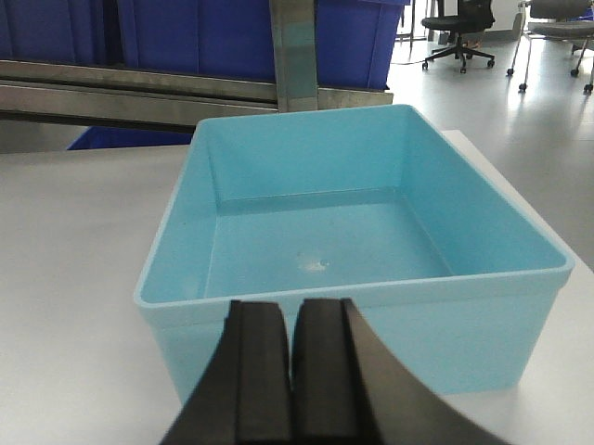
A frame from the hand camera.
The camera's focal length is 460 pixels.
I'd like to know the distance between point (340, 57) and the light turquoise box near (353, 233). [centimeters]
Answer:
Approximately 39.4 cm.
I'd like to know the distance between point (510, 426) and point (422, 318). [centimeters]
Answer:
Approximately 9.5 cm.
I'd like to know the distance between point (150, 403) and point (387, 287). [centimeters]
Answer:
Approximately 18.0 cm.
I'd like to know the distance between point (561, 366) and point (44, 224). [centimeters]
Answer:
Approximately 51.7 cm.
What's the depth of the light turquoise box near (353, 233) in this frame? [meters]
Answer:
Approximately 0.478 m.
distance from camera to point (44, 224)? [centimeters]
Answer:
Approximately 52.1 cm.
